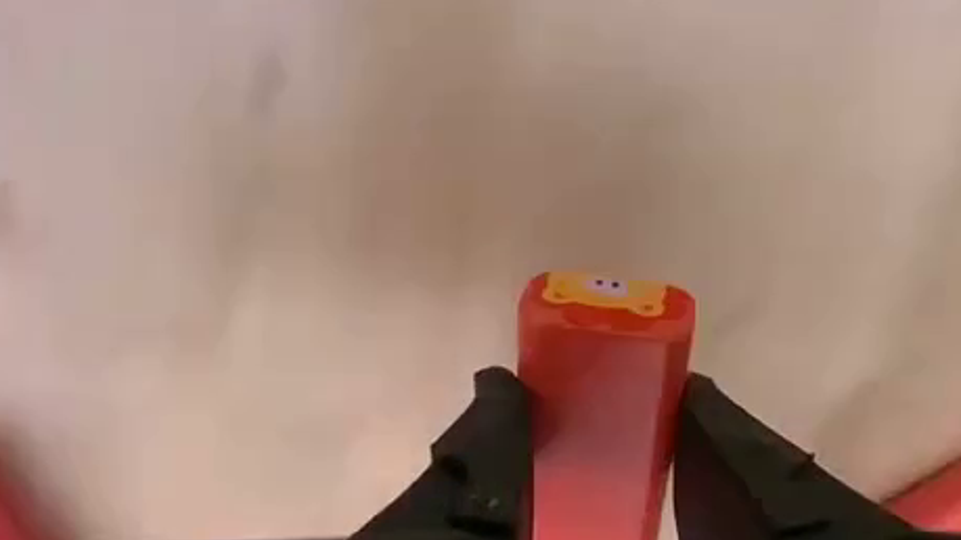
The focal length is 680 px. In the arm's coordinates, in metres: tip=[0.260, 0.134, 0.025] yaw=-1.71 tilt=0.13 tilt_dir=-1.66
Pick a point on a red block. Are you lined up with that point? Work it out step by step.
Red block: pixel (608, 329)
Going straight down, the gripper lands at: (612, 413)
Error right in the image ≈ -0.004 m
Error up in the image ≈ 0.019 m
Image right, in the arm's axes = (cos(yaw), sin(yaw)) = (cos(-1.71), sin(-1.71)) = (-0.139, -0.990)
Image up, in the arm's axes = (-sin(yaw), cos(yaw)) = (0.990, -0.139)
Move = error right * image right + error up * image up = -0.004 * (-0.139, -0.990) + 0.019 * (0.990, -0.139) = (0.019, 0.001) m
Target = tip + move = (0.260, 0.134) + (0.019, 0.001) = (0.279, 0.135) m
Length of the move = sqrt(0.019^2 + 0.001^2) = 0.019 m
Lined up (within 0.02 m)? 0.019 < 0.02, so yes
